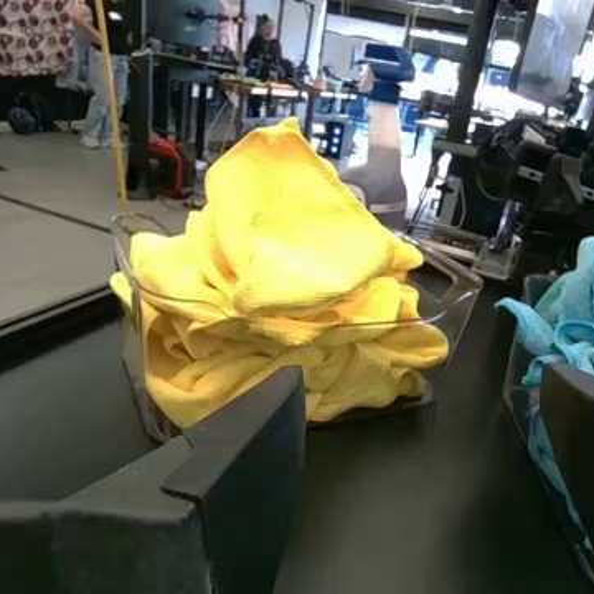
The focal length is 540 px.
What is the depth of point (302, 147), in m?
0.333
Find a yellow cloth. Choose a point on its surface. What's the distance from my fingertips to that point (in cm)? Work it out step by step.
Where the fingertips would meet: at (422, 396), depth ≈ 11.0 cm
Yellow cloth: at (278, 291), depth ≈ 29.5 cm
Ahead = object depth - fingertip depth = 29.5 - 11.0 = 18.5 cm
Right of the fingertips ≈ -6.2 cm
Down from the fingertips ≈ -2.5 cm
Distance = √(ahead² + right² + down²) = √(18.5² + (-6.2)² + (-2.5)²) = 19.7 cm
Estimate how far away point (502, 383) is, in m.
0.491
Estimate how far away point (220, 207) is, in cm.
32.5
